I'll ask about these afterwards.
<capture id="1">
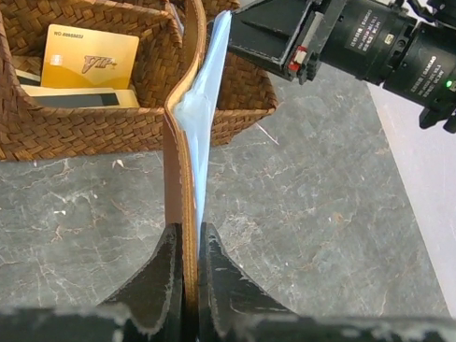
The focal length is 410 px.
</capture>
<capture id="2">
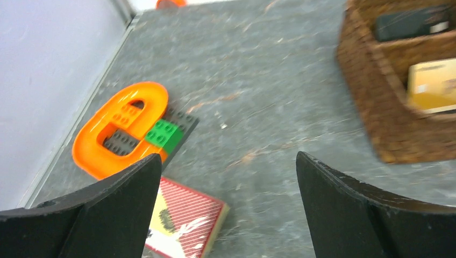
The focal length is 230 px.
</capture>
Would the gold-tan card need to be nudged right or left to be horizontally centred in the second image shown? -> left
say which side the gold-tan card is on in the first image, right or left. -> left
